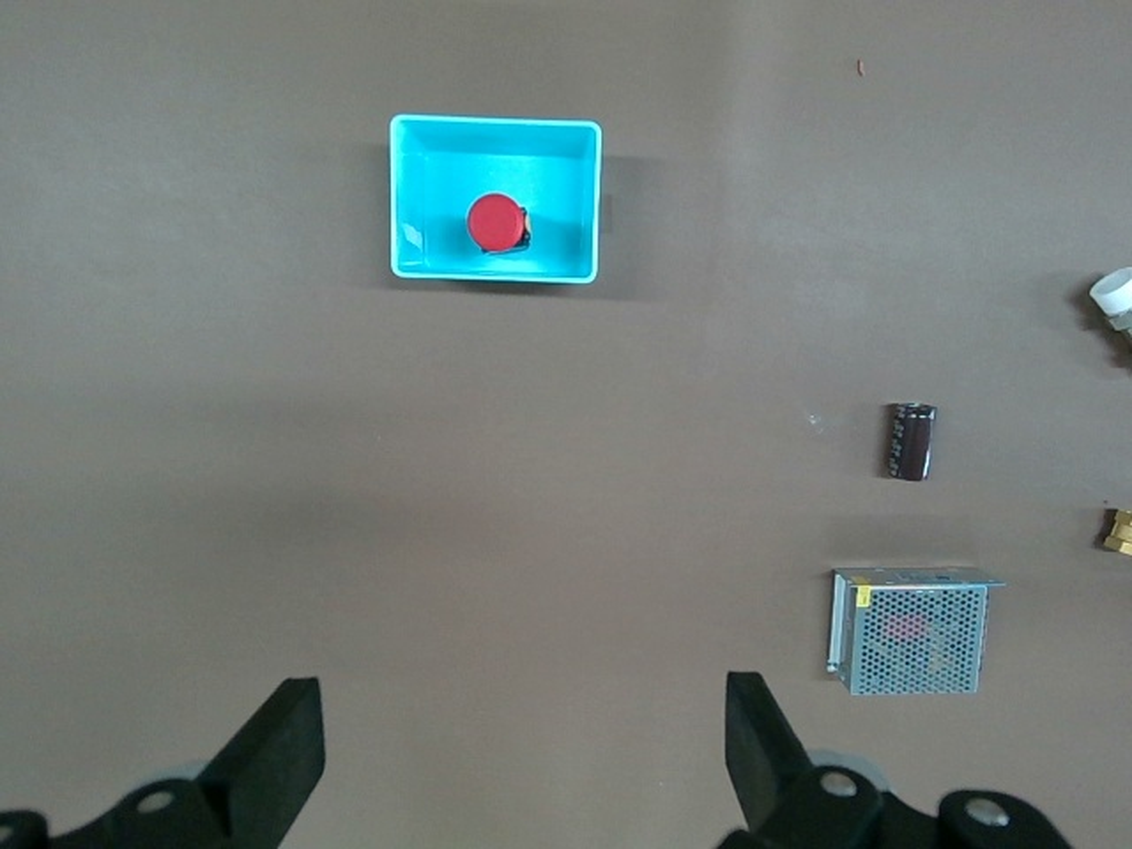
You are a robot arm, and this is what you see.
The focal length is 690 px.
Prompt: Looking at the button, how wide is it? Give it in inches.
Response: approximately 1.6in

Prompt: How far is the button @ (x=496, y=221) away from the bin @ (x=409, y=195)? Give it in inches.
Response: approximately 3.1in

